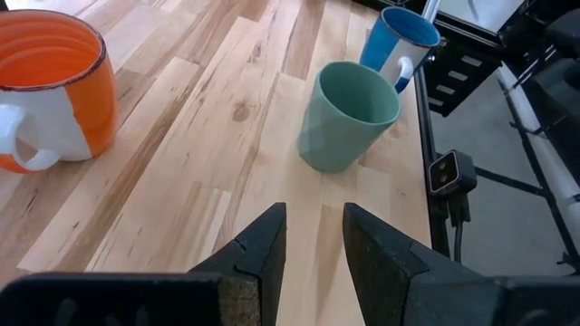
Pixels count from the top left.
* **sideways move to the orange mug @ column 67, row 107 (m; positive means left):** 0.17
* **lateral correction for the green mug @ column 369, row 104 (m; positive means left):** -0.07
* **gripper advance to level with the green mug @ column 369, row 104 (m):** 0.23
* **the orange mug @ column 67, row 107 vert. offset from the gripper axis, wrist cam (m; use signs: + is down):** -0.02
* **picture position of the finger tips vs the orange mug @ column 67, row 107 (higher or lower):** lower
